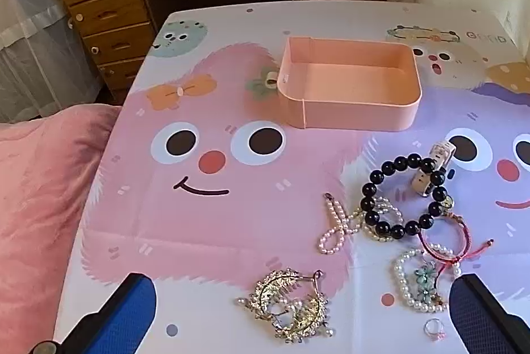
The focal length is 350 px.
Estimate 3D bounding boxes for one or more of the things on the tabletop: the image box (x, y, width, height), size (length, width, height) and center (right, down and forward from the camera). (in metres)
1. pink plastic tray: [277, 37, 145, 94]; [0.191, 0.148, 0.048]; [0.109, -0.126, 0.440] m

